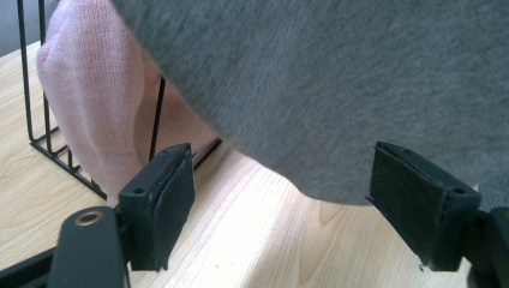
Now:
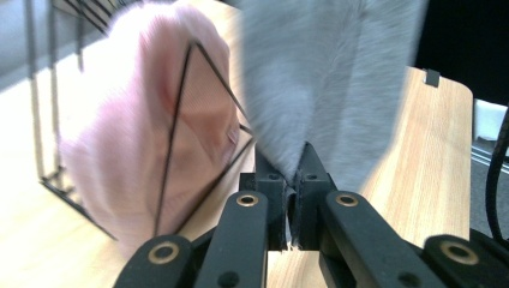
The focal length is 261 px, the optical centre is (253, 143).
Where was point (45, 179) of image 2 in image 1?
[33, 140]
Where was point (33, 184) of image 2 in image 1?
[21, 145]
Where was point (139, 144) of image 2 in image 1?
[125, 59]
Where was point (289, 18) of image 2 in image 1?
out of view
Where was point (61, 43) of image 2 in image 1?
hidden
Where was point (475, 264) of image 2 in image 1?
on the gripper
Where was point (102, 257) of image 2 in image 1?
hidden
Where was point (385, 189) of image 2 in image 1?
hidden
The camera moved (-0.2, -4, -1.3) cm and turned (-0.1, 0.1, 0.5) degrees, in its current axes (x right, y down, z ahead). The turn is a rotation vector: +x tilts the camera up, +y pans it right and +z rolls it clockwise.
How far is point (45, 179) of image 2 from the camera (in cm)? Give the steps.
In image 1: (33, 140)
Lens distortion: small
Corrected for the turn = (33, 140) rotated by (0.1, -0.1, -0.5) degrees = (32, 141)
Shift in y = 141 - 179 = -38 px
Pixels from centre = 141 - 143 = -2 px
Depth = (focal length * move down - pixels from centre * move ahead) / shift = (261 * (-4) - (-2) * (-1.3)) / (-38) = (-1044 - 2.6) / (-38) = -1046.6 / (-38) = 27.5 cm
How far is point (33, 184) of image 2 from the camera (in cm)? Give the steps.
In image 1: (21, 145)
Lens distortion: small
Corrected for the turn = (21, 145) rotated by (0.1, -0.1, -0.5) degrees = (20, 147)
Shift in y = 147 - 184 = -37 px
Pixels from centre = 147 - 143 = 4 px
Depth = (focal length * move down - pixels from centre * move ahead) / shift = (261 * (-4) - 4 * (-1.3)) / (-37) = (-1044 - (-5.2)) / (-37) = -1038.8 / (-37) = 28.1 cm
